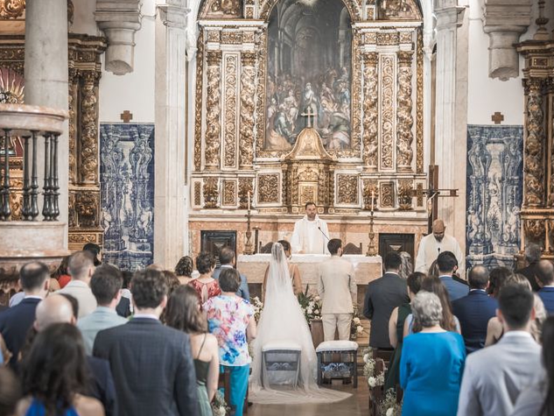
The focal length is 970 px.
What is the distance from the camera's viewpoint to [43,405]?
3805 mm

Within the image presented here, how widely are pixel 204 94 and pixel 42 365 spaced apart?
17.7m

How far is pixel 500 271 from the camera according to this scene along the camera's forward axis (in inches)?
301

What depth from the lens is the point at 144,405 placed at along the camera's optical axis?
16.3 ft

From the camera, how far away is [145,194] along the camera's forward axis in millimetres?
17642

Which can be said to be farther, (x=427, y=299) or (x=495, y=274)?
(x=495, y=274)

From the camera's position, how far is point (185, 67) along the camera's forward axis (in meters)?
20.6

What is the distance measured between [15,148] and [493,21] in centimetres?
842

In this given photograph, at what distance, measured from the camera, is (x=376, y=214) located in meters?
20.6

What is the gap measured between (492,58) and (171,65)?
18.8ft

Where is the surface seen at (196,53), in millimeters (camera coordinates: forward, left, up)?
(21143, 1749, 3345)

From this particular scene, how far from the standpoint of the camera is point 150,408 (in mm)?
4972

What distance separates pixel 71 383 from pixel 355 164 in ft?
58.0

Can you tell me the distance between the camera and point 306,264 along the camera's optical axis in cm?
1522

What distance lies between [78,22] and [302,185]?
6.06 metres

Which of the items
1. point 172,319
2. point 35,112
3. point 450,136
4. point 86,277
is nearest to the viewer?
point 172,319

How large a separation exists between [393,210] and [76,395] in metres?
17.0

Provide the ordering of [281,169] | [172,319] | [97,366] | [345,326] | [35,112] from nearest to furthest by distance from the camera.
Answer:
[97,366] → [172,319] → [35,112] → [345,326] → [281,169]

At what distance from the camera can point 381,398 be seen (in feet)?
28.3

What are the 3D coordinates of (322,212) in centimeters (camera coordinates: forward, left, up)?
(2080, -97, -9)

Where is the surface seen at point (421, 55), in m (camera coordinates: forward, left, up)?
(20.89, -3.10, 3.27)

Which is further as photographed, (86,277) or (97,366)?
(86,277)
